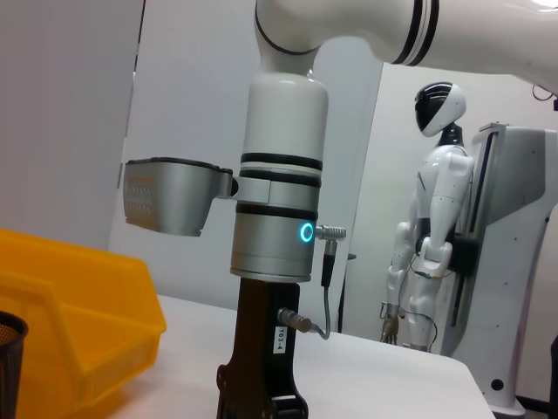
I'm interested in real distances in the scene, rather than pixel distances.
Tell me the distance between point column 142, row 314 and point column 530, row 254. 1739 mm
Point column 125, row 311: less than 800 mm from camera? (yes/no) yes
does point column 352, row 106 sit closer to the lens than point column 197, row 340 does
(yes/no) no
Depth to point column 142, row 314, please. 523 mm
